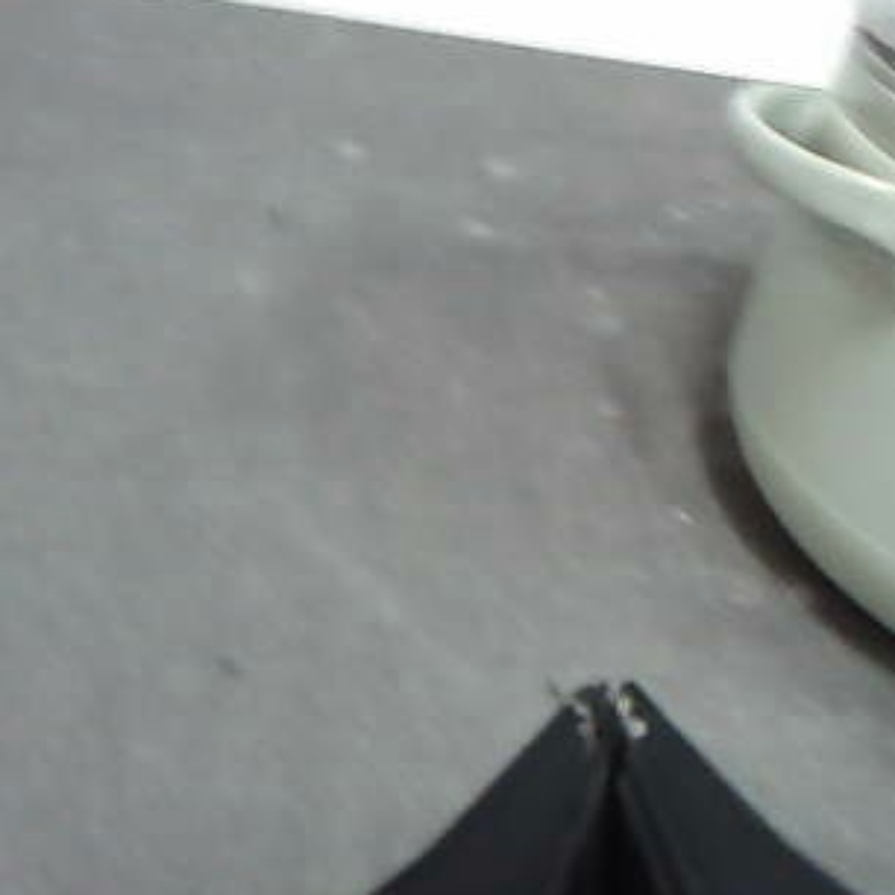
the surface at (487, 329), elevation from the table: 0 millimeters
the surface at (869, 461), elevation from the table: 57 millimeters
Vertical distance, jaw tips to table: 120 millimeters
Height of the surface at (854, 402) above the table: 68 millimeters
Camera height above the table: 212 millimeters
